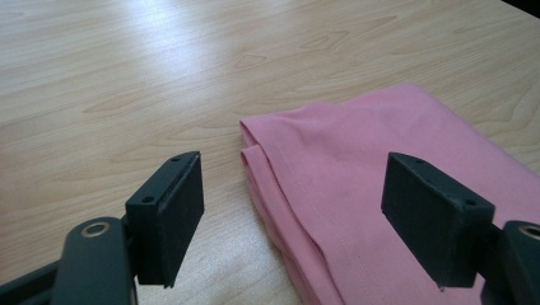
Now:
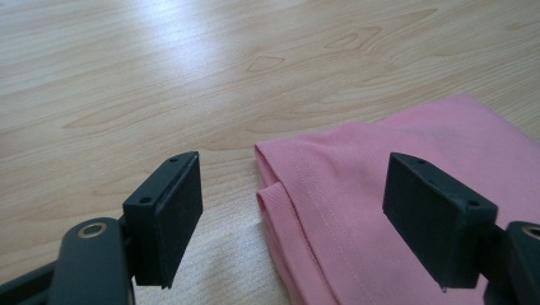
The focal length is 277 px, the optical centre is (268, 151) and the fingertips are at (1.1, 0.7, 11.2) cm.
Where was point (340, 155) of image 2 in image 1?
[307, 126]
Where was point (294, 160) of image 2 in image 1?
[271, 130]
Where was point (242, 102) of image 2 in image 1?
[230, 91]
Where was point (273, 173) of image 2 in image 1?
[255, 141]
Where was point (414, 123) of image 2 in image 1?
[368, 104]
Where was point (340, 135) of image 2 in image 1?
[308, 111]
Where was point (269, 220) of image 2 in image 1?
[252, 176]
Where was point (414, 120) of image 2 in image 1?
[369, 102]
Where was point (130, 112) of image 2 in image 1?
[138, 100]
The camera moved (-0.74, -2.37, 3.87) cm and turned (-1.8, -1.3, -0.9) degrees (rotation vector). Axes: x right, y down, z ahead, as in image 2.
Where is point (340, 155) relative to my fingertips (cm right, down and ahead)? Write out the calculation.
Same point in image 1: (307, 126)
Lens distortion: small
With the camera's turn undone = (307, 126) rotated by (1.8, 1.3, 0.9) degrees = (314, 118)
Parallax in y = 118 - 155 = -37 px
Pixels from centre = 118 - 151 = -33 px
Depth = (focal length · move down - pixels from centre · move ahead) / parallax = (277 · (-2.37) - (-33) · 3.87) / (-37) = (-656.49 - (-127.71)) / (-37) = -528.78 / (-37) = 14.3 cm
Right of the camera = (x - centre x) · depth / focal length = (340 - 268) · 14.3 / 277 = 3.7 cm
Down from the camera = (y - centre y) · depth / focal length = (155 - 151) · 14.3 / 277 = 0.2 cm
From the fingertips = (right, down, depth) - fingertips = (3.7, 0.2, 14.3) - (1.1, 0.7, 11.2) = (2.6, -0.5, 3.1) cm
Between the fingers? no
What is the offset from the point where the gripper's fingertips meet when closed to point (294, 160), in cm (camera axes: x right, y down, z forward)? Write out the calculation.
Same point in image 1: (271, 130)
Lens distortion: small
With the camera's turn undone = (271, 130) rotated by (1.8, 1.3, 0.9) degrees = (278, 121)
Parallax in y = 121 - 160 = -39 px
Pixels from centre = 121 - 151 = -30 px
Depth = (focal length · move down - pixels from centre · move ahead) / parallax = (277 · (-2.37) - (-30) · 3.87) / (-39) = (-656.49 - (-116.1)) / (-39) = -540.39 / (-39) = 13.9 cm
Right of the camera = (x - centre x) · depth / focal length = (294 - 268) · 13.9 / 277 = 1.3 cm
Down from the camera = (y - centre y) · depth / focal length = (160 - 151) · 13.9 / 277 = 0.5 cm
From the fingertips = (right, down, depth) - fingertips = (1.3, 0.5, 13.9) - (1.1, 0.7, 11.2) = (0.2, -0.2, 2.7) cm
Between the fingers? no
